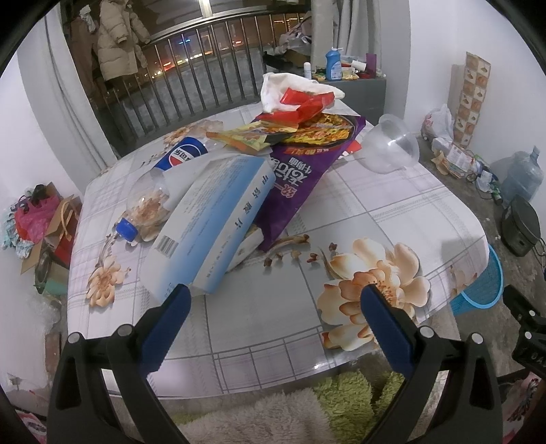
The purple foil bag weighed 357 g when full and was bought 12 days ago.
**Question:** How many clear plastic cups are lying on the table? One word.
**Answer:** One

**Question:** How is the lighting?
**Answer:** Bright daylight

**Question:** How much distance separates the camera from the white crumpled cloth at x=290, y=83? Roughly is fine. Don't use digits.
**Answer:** Two hundred fifty millimetres.

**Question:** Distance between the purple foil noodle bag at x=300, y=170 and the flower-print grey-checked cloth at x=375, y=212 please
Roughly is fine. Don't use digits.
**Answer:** One hundred two millimetres.

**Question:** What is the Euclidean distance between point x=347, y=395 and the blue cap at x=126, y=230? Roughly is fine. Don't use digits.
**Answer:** Two hundred ninety-seven millimetres.

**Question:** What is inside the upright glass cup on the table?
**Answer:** The cup on the table is clear, empty-looking plastic and is lying on its side.

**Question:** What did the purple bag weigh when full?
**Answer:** The purple foil bag weighed 357 g when full.

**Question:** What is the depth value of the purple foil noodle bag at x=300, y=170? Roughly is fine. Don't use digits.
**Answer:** Two hundred sixteen millimetres.

